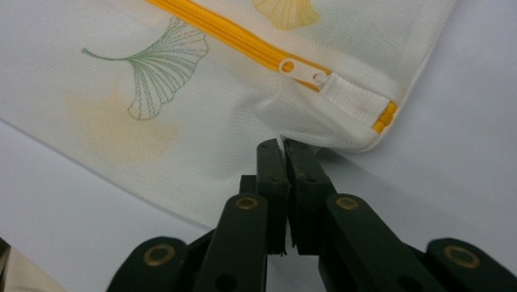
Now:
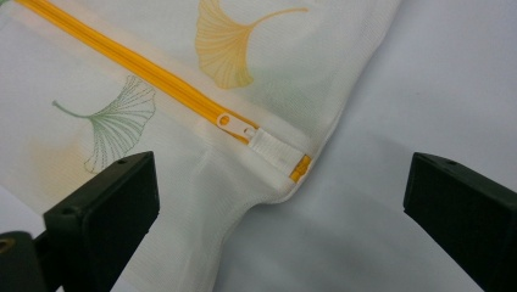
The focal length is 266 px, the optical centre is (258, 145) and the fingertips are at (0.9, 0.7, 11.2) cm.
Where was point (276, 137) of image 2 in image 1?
[353, 82]
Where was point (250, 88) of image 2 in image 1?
[316, 26]
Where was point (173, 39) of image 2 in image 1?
out of view
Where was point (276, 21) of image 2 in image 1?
out of view
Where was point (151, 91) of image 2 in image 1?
[201, 33]
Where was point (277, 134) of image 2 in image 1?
[354, 79]
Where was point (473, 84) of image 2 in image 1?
out of view
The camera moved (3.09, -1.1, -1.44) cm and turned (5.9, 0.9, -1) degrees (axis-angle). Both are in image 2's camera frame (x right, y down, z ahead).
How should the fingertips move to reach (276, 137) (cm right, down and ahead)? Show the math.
Match in image 1: (353, 82)
Lens distortion: small
With the camera's turn undone = (353, 82) rotated by (-5.9, -0.9, 1) degrees = (347, 112)
Parallax in x = 347 − 276 = 71 px
Pixels from centre = 347 − 258 = 89 px
Depth = (focal length × move right − pixels from centre × move ahead) ÷ parallax = (266 × 3.09 − 89 × (-1.44)) ÷ 71 = (821.94 − (-128.16)) ÷ 71 = 950.1 ÷ 71 = 13.4 cm
Right of the camera = (x − centre x) × depth ÷ focal length = (276 − 258) × 13.4 ÷ 266 = 0.9 cm
Down from the camera = (y − centre y) × depth ÷ focal length = (137 − 145) × 13.4 ÷ 266 = -0.4 cm
From the fingertips = (right, down, depth) − fingertips = (0.9, -0.4, 13.4) − (0.9, 0.7, 11.2) = (0.0, -1.1, 2.2) cm
Between the fingers? no
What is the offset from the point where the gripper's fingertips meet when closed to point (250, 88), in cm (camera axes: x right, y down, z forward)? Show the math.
Match in image 1: (316, 26)
Lens distortion: small
With the camera's turn undone = (316, 26) rotated by (-5.9, -0.9, 1) degrees = (311, 59)
Parallax in x = 311 − 250 = 61 px
Pixels from centre = 311 − 258 = 53 px
Depth = (focal length × move right − pixels from centre × move ahead) ÷ parallax = (266 × 3.09 − 53 × (-1.44)) ÷ 61 = (821.94 − (-76.32)) ÷ 61 = 898.26 ÷ 61 = 14.7 cm
Right of the camera = (x − centre x) × depth ÷ focal length = (250 − 258) × 14.7 ÷ 266 = -0.4 cm
Down from the camera = (y − centre y) × depth ÷ focal length = (88 − 145) × 14.7 ÷ 266 = -3.1 cm
From the fingertips = (right, down, depth) − fingertips = (-0.4, -3.1, 14.7) − (0.9, 0.7, 11.2) = (-1.3, -3.8, 3.5) cm
Between the fingers? no
